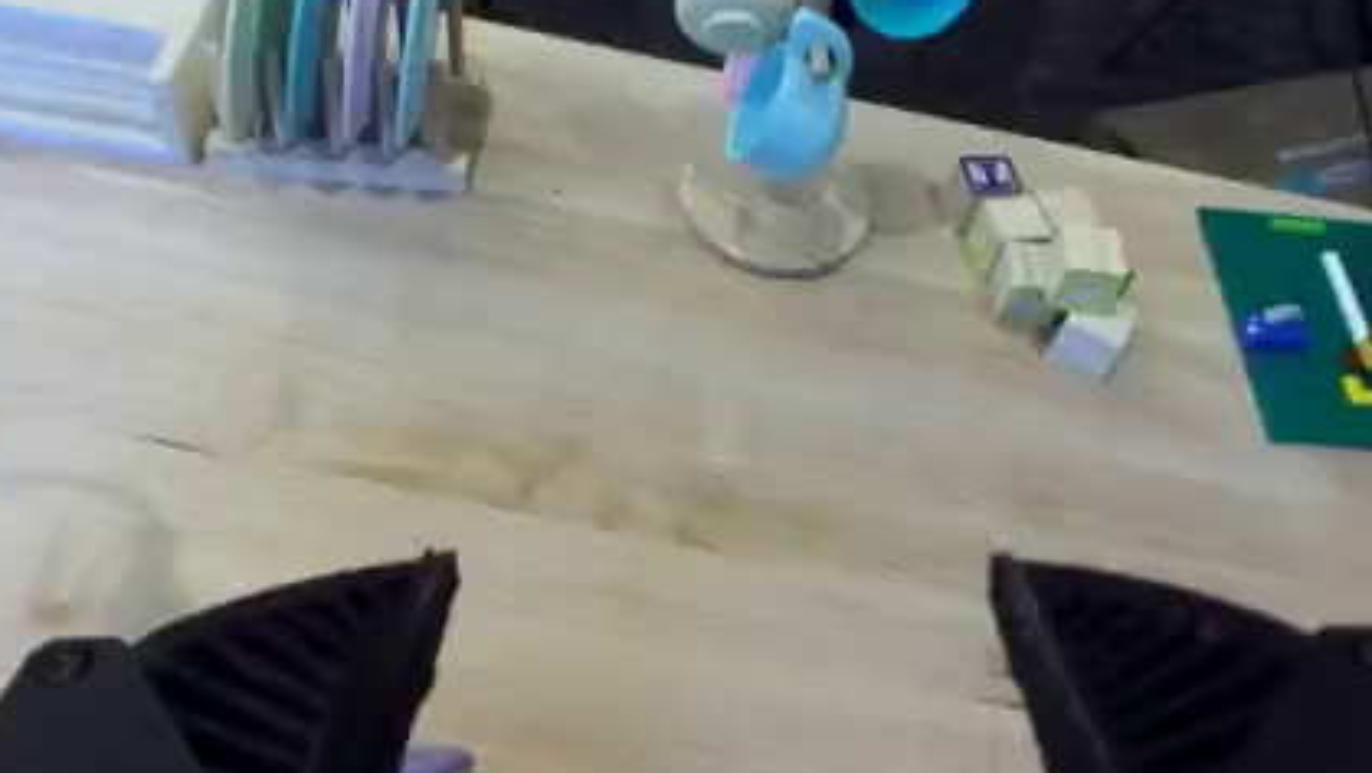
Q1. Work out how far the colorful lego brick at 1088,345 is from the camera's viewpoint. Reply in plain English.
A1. Maybe 23.0 inches.

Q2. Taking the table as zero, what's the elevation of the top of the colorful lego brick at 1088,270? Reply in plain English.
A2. It reaches 2.4 inches.

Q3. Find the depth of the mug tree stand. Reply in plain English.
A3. 24.4 inches or so.

